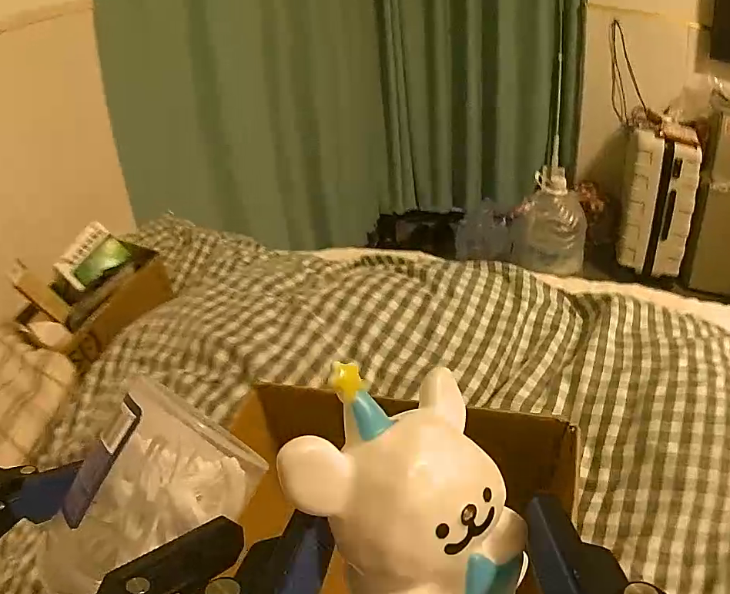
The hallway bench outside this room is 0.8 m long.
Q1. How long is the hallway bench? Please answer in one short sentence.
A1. The hallway bench is 0.8 m long.

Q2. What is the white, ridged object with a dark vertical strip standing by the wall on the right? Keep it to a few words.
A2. A white suitcase

Q3. Determine the additional camera distance of point (281, 192) over point (251, 260). Measure in inches. A rough figure will do.
A3. approx. 33in

Q4. Depth reading at point (555, 325) in inches? A rough figure will do.
A4. approx. 19in

Q5. Out of the white bear figurine near (418, 516) and point (442, 125), which one is the farther away?
A5. point (442, 125)

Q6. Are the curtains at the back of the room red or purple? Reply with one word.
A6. Green

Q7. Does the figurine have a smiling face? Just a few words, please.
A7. Yes, it's smiling.

